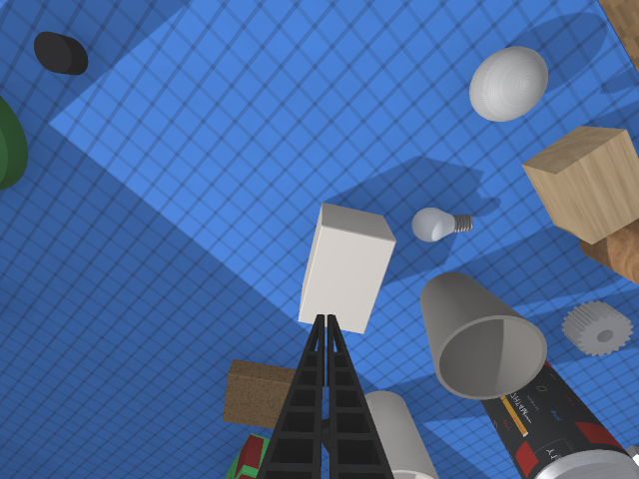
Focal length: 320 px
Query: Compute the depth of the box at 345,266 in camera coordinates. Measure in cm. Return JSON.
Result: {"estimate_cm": 21.5}
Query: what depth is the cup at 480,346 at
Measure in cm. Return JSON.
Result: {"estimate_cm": 26.0}
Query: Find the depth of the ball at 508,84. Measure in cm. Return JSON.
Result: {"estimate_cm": 18.3}
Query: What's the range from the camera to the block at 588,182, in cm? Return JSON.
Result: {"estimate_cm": 20.6}
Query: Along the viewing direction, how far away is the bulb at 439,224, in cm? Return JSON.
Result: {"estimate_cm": 23.3}
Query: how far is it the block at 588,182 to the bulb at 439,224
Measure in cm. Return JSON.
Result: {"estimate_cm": 9.5}
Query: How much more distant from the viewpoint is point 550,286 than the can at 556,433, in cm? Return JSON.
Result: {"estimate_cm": 7.7}
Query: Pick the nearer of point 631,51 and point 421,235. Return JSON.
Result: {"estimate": "point 421,235"}
